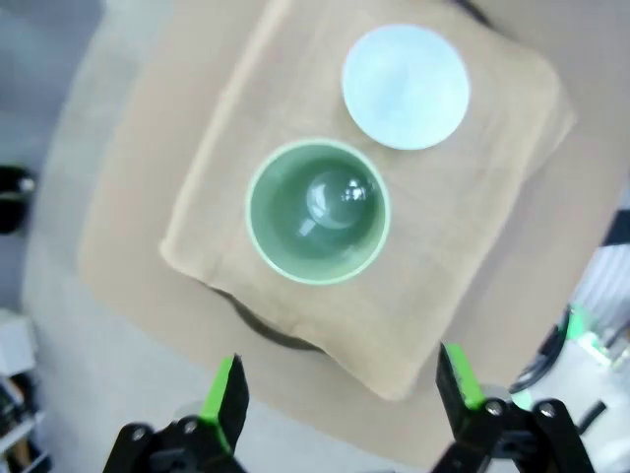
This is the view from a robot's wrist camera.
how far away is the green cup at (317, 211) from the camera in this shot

Looking through the camera, the green cup at (317, 211) is about 36.7 centimetres away.

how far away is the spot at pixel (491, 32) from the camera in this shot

Looking through the camera, the spot at pixel (491, 32) is about 29.9 centimetres away.

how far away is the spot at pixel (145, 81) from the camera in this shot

Looking through the camera, the spot at pixel (145, 81) is about 37.4 centimetres away.

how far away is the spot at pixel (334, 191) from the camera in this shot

Looking through the camera, the spot at pixel (334, 191) is about 35.8 centimetres away.

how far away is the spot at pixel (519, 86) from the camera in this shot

Looking through the camera, the spot at pixel (519, 86) is about 30.7 centimetres away.

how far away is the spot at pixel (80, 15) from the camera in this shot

Looking through the camera, the spot at pixel (80, 15) is about 124.1 centimetres away.

